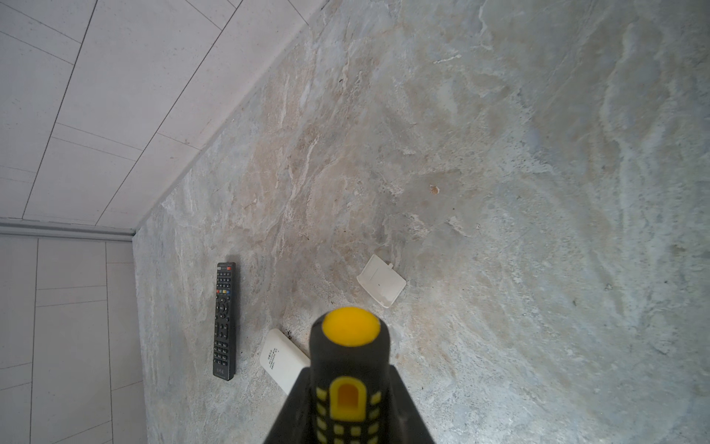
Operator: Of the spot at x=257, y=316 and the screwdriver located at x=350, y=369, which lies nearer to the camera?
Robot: the screwdriver located at x=350, y=369
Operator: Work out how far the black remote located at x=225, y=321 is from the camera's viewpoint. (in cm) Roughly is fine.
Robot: approx. 41 centimeters
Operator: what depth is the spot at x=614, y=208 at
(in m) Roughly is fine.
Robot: approx. 0.18 meters
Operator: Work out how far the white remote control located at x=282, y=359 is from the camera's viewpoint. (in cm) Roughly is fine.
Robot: approx. 33 centimeters
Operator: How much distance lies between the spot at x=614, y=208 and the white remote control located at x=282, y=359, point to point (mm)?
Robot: approx. 361 millimeters
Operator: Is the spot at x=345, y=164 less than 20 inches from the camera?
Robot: yes
